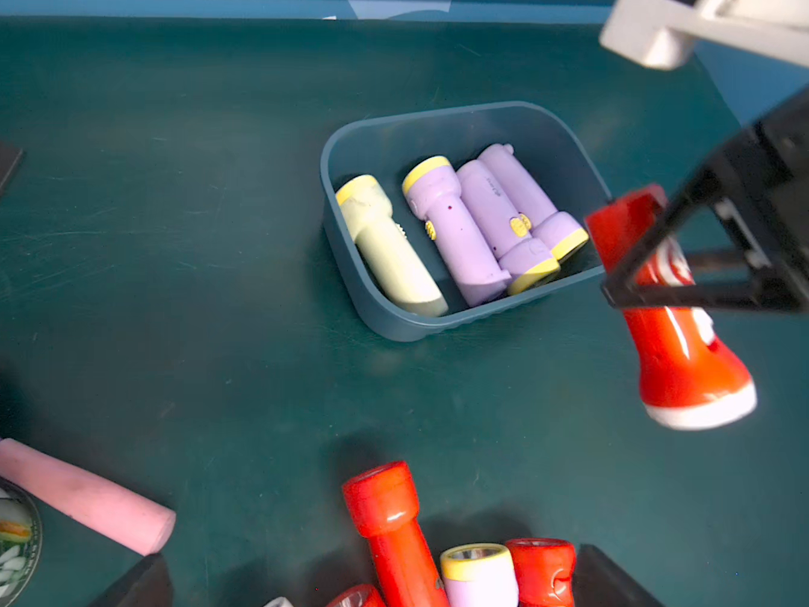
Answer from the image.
**Question:** If you sort the red flashlight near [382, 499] and the pink handle by x ascending, which is at index 0, the red flashlight or the pink handle?
**Answer:** the pink handle

**Question:** Sorting the image centre and the pink handle by x ascending, which comes first, the centre or the object?
**Answer:** the object

